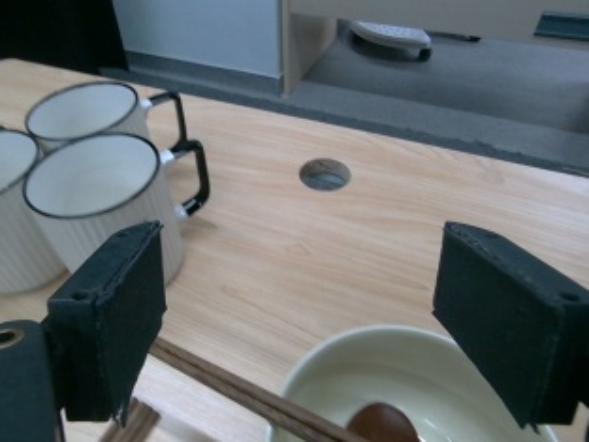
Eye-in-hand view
<question>Let me know the depth of the chopstick at (243, 394). Round it. Use a full sentence.</question>
<answer>The z-distance from the camera to the chopstick at (243, 394) is 17 cm.</answer>
<question>Taking 60 cm as the threshold, is the mugs at (46, 183) beyond it from the camera?</question>
<answer>no</answer>
<question>What's the distance to the point at (514, 363) from the camera position? Round it. Use a full sentence.</question>
<answer>The point at (514, 363) lies at roughly 8 cm from the camera.</answer>
<question>camera to the point at (38, 83) distance pls
Round it. Use a full sentence.</question>
<answer>The point at (38, 83) appears at a camera distance of 54 cm.</answer>
